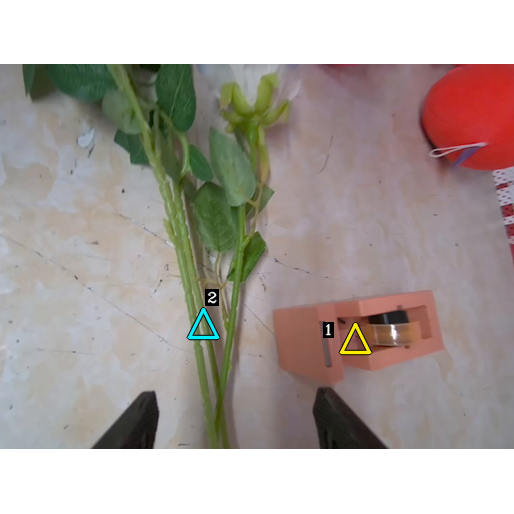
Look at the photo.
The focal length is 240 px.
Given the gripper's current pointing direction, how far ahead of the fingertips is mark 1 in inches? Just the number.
3.1
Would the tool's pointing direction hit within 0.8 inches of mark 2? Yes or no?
no
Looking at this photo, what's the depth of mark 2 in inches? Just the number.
7.0
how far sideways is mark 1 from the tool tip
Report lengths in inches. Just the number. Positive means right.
+3.5
